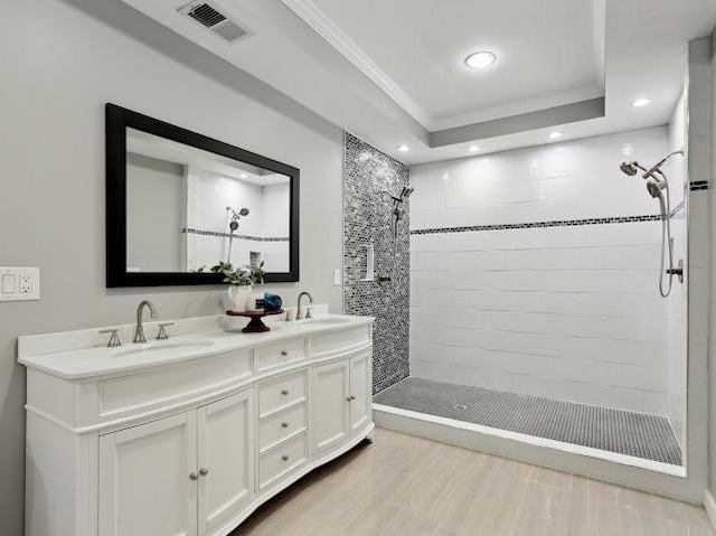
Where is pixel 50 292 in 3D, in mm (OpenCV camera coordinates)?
(-1164, 93, 1513)

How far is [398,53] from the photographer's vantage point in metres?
2.47

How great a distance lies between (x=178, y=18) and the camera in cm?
182

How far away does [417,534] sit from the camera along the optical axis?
1794 millimetres

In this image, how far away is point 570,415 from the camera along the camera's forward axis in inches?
118

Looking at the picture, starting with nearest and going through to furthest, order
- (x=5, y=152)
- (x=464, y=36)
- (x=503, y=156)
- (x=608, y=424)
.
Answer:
(x=5, y=152) < (x=464, y=36) < (x=608, y=424) < (x=503, y=156)

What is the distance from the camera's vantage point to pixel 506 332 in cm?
359

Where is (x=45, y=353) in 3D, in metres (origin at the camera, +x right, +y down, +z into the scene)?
(-1.16, 0.32, 1.48)

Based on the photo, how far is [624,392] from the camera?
3111mm

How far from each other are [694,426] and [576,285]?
145cm

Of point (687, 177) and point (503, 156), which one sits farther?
point (503, 156)

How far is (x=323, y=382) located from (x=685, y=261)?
6.62ft

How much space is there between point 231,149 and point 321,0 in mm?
886

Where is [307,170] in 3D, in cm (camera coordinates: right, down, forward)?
(-36, -69, 281)

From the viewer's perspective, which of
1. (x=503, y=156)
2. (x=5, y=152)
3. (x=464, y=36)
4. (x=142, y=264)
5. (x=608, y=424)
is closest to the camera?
(x=5, y=152)

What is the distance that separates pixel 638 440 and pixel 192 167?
314cm

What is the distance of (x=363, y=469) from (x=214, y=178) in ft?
6.15

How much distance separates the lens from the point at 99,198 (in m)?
1.66

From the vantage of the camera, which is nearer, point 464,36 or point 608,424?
point 464,36

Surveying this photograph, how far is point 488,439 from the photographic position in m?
2.56

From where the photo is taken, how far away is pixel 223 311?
2209 mm

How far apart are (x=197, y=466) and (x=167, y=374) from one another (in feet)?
1.30

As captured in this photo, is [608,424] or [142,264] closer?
[142,264]
